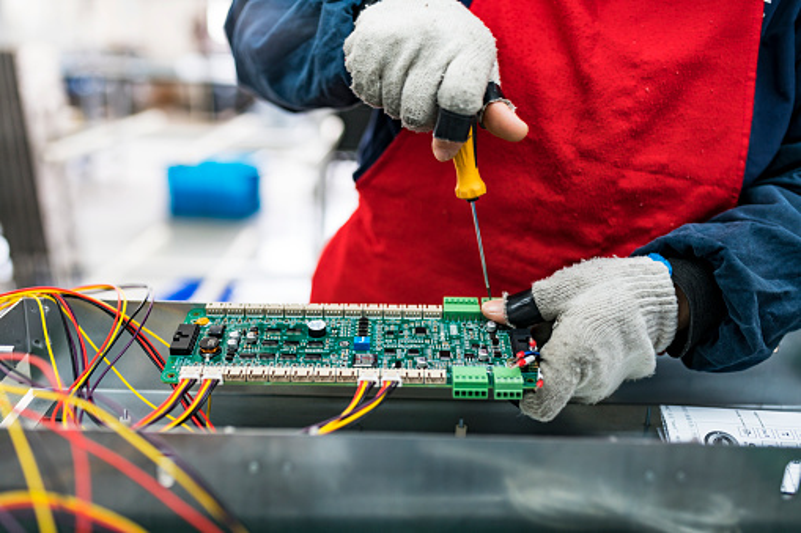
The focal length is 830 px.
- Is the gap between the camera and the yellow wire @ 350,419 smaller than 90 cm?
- Yep.
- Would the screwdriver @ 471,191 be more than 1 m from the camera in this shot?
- Nope.
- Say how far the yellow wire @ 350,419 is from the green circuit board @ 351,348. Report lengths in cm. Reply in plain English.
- Straight-line distance, the yellow wire @ 350,419 to the green circuit board @ 351,348: 8.7 cm.
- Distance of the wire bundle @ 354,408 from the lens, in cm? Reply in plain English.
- In camera coordinates, the wire bundle @ 354,408 has a depth of 60.9 cm.
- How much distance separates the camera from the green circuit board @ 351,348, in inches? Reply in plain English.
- The green circuit board @ 351,348 has a depth from the camera of 26.0 in.
